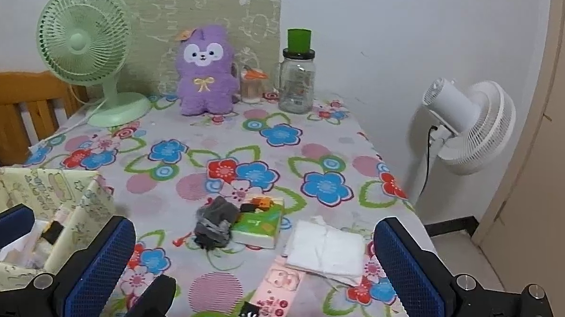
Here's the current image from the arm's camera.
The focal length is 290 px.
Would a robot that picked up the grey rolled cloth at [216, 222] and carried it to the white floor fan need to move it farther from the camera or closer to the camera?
farther
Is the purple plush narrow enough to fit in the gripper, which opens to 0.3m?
yes
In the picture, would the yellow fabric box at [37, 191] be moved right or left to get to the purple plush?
right
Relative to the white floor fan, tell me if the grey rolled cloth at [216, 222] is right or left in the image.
left
